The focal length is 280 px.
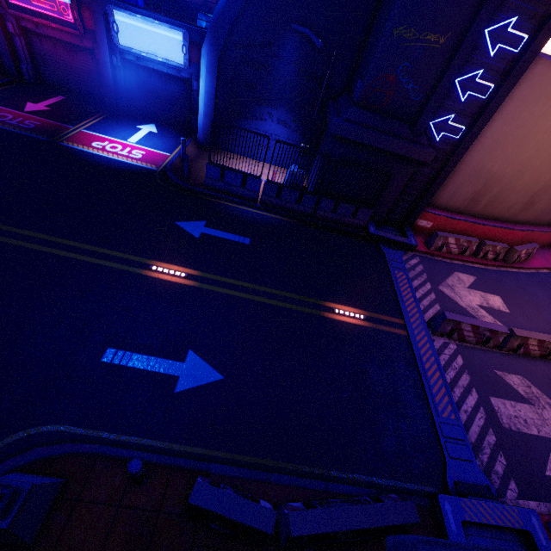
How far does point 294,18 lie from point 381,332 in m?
13.1

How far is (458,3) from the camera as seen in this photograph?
28.5 feet

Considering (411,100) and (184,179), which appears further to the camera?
(184,179)

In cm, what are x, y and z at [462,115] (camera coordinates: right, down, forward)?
(730, -623, 1074)

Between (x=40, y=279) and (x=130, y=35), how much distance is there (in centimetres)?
1321

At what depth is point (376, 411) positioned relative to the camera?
24.3 ft

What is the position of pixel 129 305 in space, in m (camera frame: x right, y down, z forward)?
(-4.11, 0.84, 7.76)

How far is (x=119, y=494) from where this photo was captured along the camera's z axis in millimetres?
4945

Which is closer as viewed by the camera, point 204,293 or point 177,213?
point 204,293

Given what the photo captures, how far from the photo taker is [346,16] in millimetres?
11266

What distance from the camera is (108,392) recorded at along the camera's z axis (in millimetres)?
6176

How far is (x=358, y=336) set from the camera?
356 inches

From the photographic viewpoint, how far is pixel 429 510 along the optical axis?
19.6ft

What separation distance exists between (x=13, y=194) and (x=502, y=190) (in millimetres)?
20822

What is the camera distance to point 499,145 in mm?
12008

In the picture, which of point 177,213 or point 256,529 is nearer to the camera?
point 256,529

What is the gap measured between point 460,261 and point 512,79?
759 centimetres

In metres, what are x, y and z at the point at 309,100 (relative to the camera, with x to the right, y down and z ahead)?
(1.66, -8.54, 13.43)

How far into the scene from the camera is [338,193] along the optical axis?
13.0 m

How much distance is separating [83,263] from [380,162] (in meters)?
11.8

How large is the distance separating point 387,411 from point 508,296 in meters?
9.85

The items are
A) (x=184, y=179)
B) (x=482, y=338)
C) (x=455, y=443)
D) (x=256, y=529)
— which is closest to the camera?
(x=256, y=529)

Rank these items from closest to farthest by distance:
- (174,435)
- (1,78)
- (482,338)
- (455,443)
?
(174,435)
(455,443)
(482,338)
(1,78)
